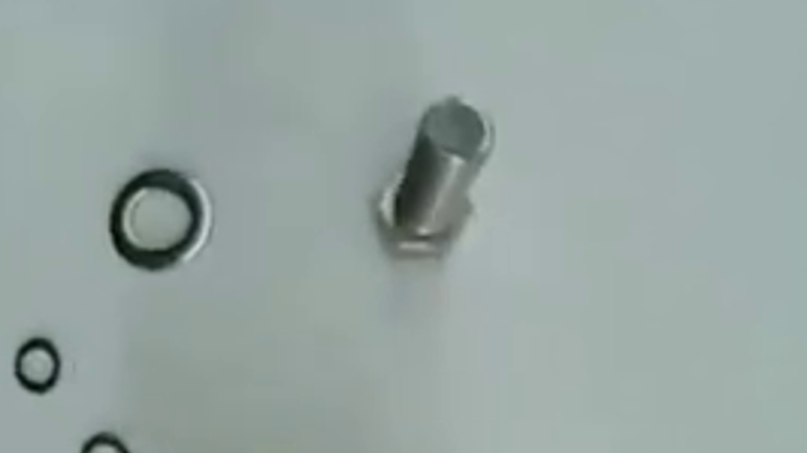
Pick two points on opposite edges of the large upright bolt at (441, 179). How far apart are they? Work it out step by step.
True span ≈ 2.0 cm
Edges: (402, 160), (470, 194)
Apparent span = √((470 - 402)² + (194 - 160)²) = 76 px
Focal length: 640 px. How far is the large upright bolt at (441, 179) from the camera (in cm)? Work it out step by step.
Depth = focal length · true span / apparent span = 640 · 2.0 / 76 = 16.8 cm
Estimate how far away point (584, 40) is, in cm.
24.2
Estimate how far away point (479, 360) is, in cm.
20.3
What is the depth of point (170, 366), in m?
0.198
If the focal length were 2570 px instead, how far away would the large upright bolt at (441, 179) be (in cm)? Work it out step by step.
Depth = focal length · true span / apparent span = 2570 · 2.0 / 76 = 67.6 cm
